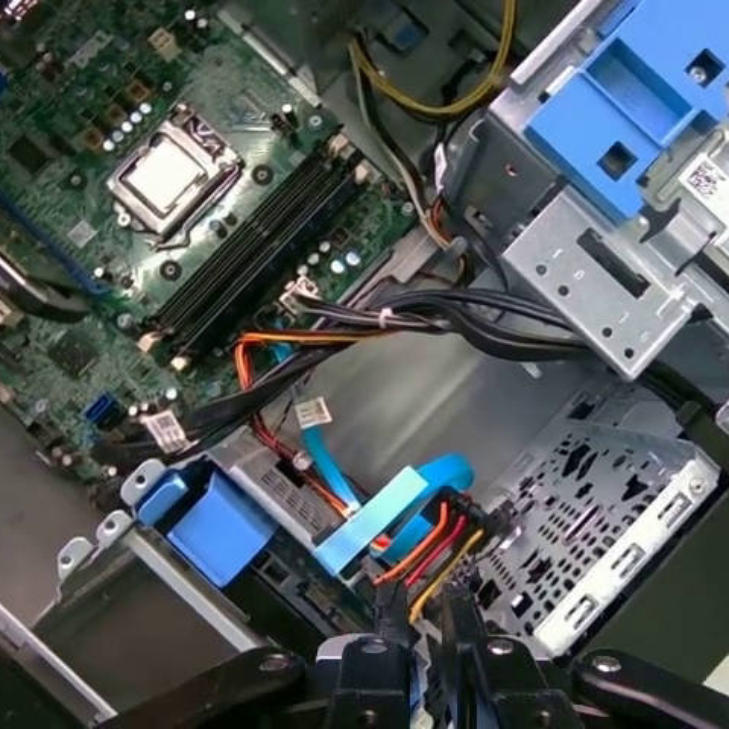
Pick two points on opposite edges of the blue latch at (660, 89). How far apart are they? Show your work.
Real size ≈ 4.7 cm
Edge pixels: (601, 35), (705, 131)
Size in the image = √((705 − 601)² + (131 − 35)²) = 142 px
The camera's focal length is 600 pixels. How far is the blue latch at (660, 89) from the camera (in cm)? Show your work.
Distance from the camera = focal length × real size ÷ size in the image = 600 × 4.7 ÷ 142 = 19.9 cm
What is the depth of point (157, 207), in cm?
33.6
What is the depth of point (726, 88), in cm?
20.2
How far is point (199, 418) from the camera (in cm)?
27.0
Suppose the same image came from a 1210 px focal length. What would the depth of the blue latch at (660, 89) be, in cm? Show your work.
Distance from the camera = focal length × real size ÷ size in the image = 1210 × 4.7 ÷ 142 = 40.0 cm
